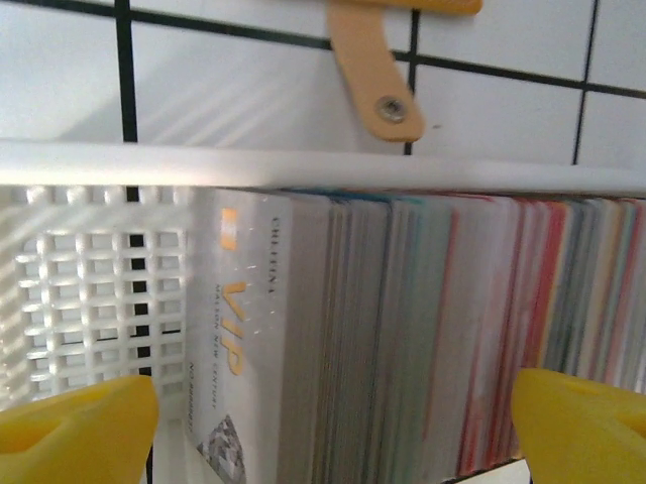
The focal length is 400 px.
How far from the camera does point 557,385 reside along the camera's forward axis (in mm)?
78

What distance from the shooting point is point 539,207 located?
0.372 ft

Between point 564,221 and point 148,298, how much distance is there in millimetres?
130

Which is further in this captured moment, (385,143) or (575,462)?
(385,143)

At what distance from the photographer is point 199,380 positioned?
4.89 inches

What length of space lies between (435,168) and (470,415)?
0.073 m

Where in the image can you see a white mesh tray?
[92, 304]

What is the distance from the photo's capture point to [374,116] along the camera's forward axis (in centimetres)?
12.0

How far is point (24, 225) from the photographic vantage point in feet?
0.364

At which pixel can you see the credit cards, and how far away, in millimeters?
[424, 334], 104 millimeters

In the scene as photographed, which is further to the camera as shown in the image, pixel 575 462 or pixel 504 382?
pixel 504 382

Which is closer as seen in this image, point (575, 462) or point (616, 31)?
point (575, 462)

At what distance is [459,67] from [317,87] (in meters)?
0.064

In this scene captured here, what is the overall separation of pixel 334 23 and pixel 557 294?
115 mm

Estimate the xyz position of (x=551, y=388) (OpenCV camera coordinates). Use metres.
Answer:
(0.045, 0.028, 0.077)

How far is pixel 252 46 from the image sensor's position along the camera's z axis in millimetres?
129

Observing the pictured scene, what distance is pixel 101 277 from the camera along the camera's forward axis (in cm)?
12.1

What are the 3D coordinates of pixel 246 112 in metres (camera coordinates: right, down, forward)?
(-0.025, -0.044, 0.131)

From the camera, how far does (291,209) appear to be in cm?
8.3
